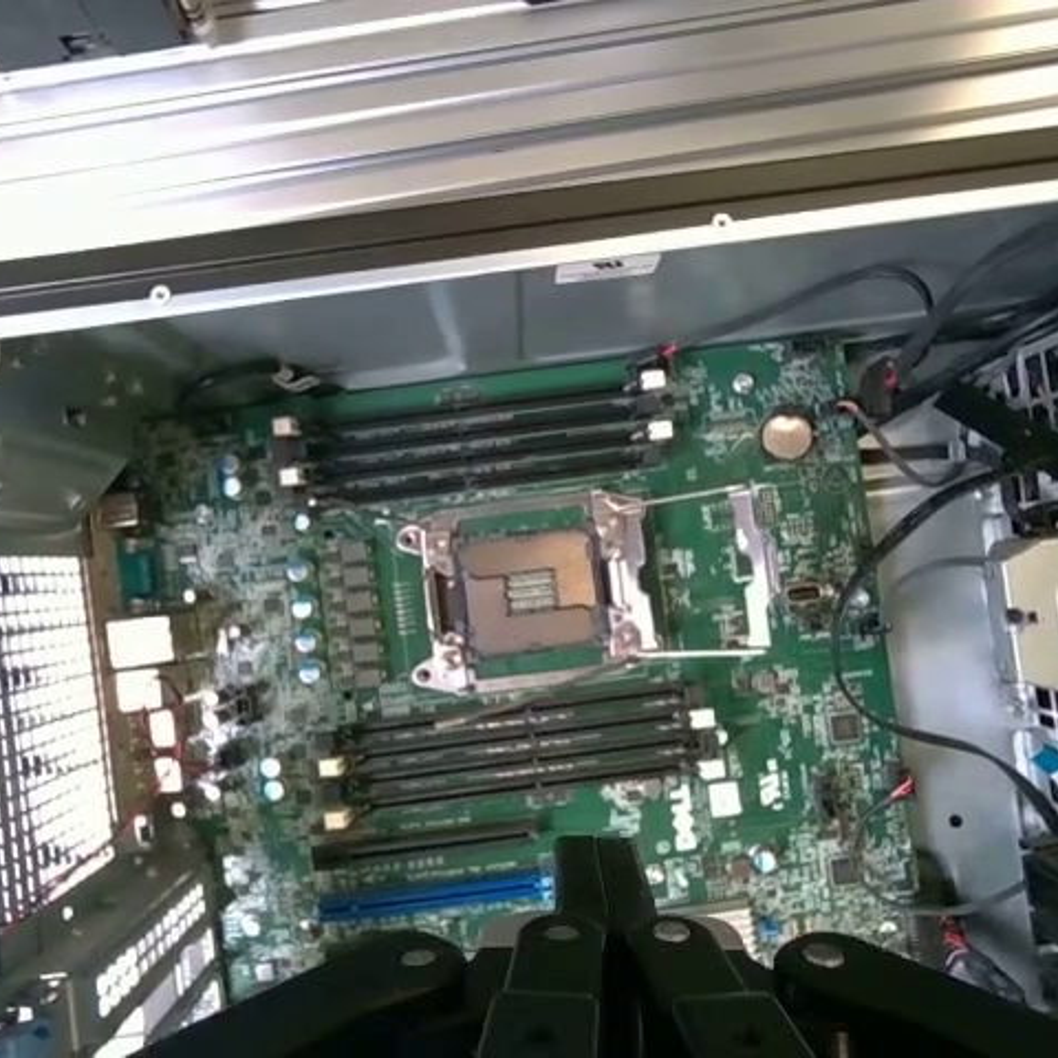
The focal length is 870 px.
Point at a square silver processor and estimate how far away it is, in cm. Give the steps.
Position in the image: (514, 594)
Edge pixels: (426, 605), (641, 580)
Span in pixels = √((641 − 426)² + (605 − 580)²) = 216 px
Physical span ≈ 8.8 cm
Depth = focal length × physical span / span in pixels = 870 × 8.8 / 216 = 35.4 cm
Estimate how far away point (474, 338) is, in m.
0.31
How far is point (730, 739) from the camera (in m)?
0.35
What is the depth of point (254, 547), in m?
0.36
